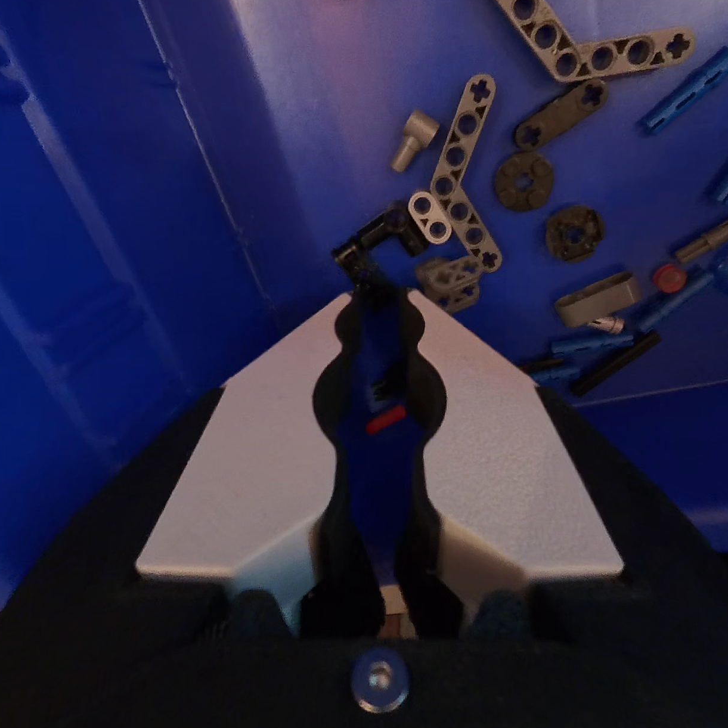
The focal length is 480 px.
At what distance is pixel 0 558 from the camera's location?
78 mm

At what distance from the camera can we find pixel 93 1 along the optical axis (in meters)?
0.108

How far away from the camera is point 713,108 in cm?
11.5

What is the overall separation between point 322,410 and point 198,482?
0.027 m

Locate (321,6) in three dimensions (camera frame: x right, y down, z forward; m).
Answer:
(-0.010, -0.090, 0.118)

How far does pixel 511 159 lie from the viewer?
0.124 meters

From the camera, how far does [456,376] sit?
9.7 centimetres

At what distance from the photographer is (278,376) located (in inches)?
3.89

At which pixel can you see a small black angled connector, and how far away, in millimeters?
(371, 247), 141 millimeters

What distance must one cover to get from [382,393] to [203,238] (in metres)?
0.075

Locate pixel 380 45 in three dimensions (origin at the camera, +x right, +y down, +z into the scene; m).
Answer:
(0.005, -0.082, 0.120)

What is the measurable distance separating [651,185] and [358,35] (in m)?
0.088

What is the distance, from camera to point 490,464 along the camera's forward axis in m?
0.078

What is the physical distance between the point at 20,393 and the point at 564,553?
8.9 cm

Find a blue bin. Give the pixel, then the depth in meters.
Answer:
(71, 157), 0.098 meters

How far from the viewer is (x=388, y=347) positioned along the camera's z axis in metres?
0.163

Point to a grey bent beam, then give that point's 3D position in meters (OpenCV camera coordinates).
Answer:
(461, 176), at (0.027, -0.050, 0.125)
